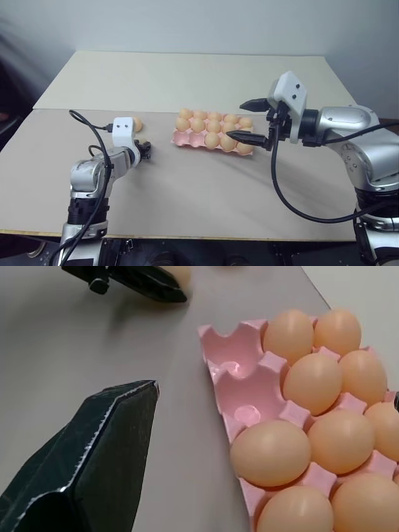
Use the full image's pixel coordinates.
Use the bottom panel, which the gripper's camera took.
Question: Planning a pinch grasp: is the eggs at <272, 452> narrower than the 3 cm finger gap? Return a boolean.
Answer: False

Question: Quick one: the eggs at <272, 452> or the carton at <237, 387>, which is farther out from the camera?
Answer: The carton

